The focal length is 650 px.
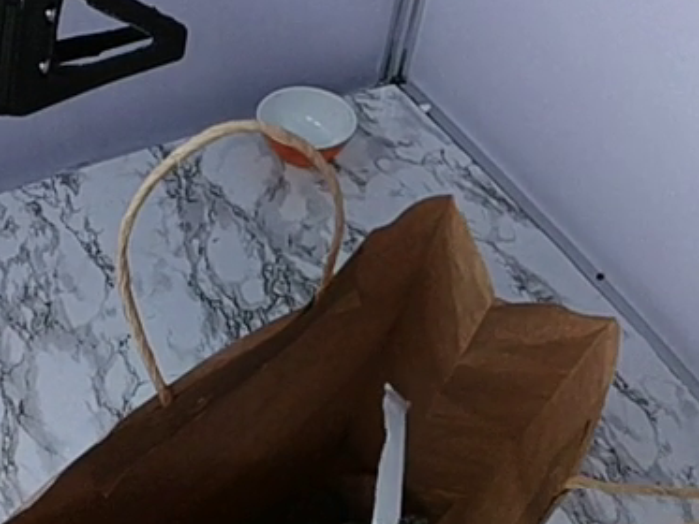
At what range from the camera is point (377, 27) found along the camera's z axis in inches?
34.96

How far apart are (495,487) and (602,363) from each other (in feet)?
0.355

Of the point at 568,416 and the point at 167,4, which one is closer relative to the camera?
the point at 568,416

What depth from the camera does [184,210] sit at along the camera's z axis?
69.3 cm

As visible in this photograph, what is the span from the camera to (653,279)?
0.677 metres

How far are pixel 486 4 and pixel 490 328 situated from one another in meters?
0.592

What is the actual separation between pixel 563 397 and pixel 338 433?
0.578ft

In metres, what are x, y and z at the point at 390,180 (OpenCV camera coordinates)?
(0.050, -0.098, 0.774)

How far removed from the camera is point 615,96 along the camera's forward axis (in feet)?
2.105

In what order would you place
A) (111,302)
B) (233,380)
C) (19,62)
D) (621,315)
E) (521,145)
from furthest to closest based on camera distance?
(521,145), (621,315), (111,302), (233,380), (19,62)

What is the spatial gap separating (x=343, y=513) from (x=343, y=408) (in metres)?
0.134

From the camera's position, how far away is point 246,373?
26.4cm

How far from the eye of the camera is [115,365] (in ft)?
1.832

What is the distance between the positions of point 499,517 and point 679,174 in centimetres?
46.0

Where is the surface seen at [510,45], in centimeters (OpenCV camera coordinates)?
(19.8, -26.6, 75.0)

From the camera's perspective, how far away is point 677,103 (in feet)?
1.891

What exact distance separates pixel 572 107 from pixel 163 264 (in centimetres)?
48.4

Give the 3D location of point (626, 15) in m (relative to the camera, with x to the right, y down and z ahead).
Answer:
(0.285, -0.251, 0.589)

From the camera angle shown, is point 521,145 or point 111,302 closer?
point 111,302

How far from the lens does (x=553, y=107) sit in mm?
726

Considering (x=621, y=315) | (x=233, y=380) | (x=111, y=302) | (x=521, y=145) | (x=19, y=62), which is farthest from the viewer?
(x=521, y=145)

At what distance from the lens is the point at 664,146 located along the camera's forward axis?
0.607 meters

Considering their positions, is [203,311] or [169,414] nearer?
[169,414]
